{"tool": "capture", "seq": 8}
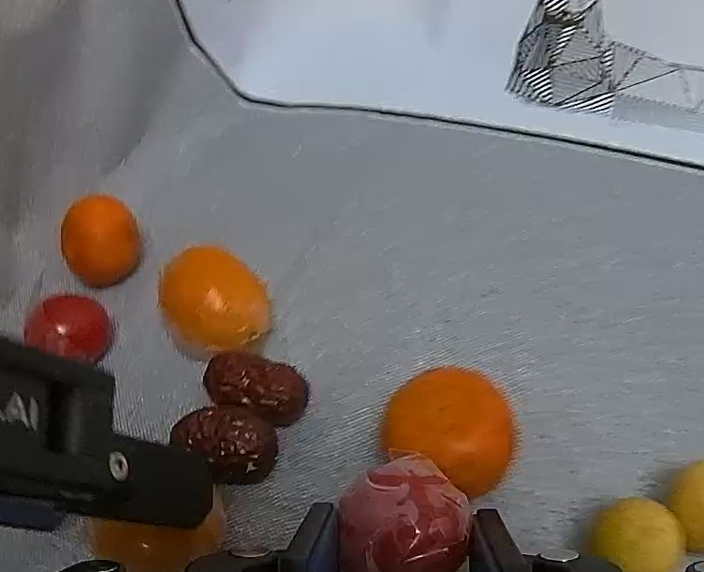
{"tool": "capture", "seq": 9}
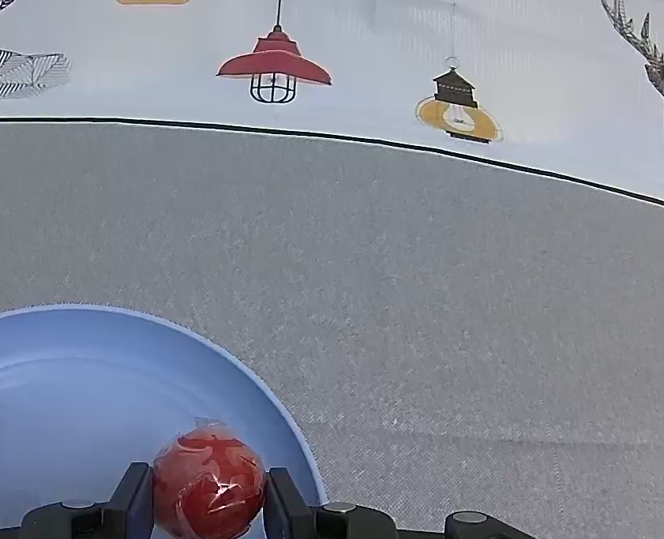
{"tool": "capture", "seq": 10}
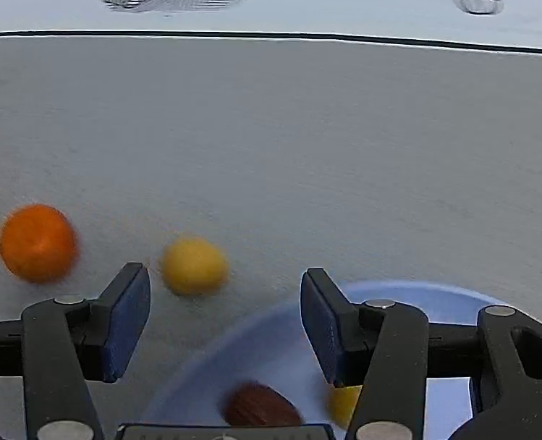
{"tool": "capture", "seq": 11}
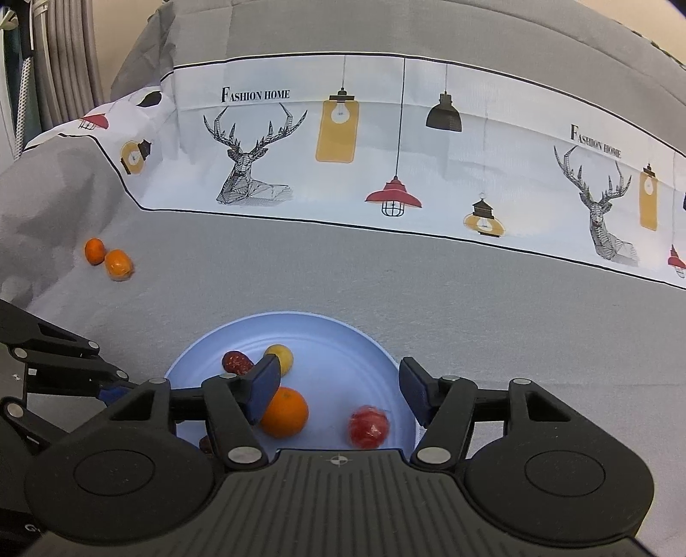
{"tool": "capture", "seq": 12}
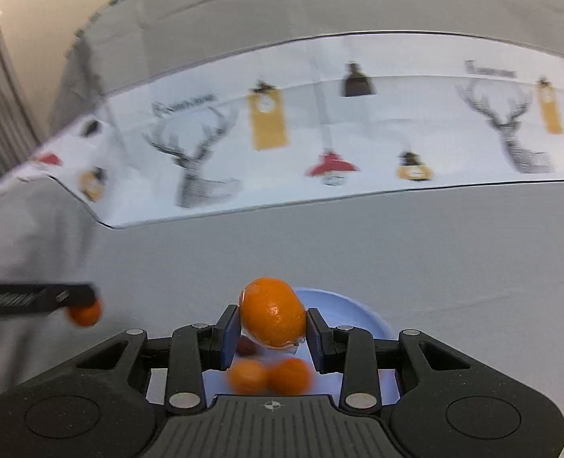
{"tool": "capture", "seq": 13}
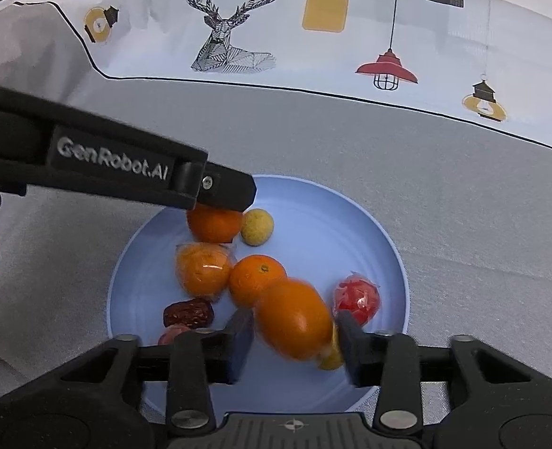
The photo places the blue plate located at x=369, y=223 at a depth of 254 mm.
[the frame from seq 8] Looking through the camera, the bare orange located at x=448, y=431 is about 180 mm away.
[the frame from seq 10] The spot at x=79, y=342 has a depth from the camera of 96 mm.
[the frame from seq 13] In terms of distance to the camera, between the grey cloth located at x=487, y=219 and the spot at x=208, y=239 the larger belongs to the grey cloth located at x=487, y=219.
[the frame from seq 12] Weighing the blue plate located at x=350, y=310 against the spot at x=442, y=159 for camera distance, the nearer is the blue plate located at x=350, y=310.
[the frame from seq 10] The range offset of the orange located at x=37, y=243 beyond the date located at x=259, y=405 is 34 mm.
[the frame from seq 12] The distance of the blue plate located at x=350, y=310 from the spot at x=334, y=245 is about 113 mm.
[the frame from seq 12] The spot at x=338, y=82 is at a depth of 483 mm.
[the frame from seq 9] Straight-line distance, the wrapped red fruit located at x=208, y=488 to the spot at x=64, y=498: 111 mm.
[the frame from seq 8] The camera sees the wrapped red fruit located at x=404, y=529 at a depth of 126 mm.
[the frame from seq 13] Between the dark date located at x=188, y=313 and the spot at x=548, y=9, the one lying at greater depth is the spot at x=548, y=9.
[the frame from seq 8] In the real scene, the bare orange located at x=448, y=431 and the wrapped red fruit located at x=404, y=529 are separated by 57 mm, point to point.
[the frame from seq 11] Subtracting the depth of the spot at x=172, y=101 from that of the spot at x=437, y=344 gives -206 mm.
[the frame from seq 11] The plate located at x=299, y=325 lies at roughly 282 mm from the camera.
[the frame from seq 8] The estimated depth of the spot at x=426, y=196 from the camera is 296 mm.
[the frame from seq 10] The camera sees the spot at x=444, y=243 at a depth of 254 mm.
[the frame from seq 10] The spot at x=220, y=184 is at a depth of 281 mm.
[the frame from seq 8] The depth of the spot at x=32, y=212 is 293 mm.
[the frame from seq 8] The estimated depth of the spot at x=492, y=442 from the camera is 178 mm.
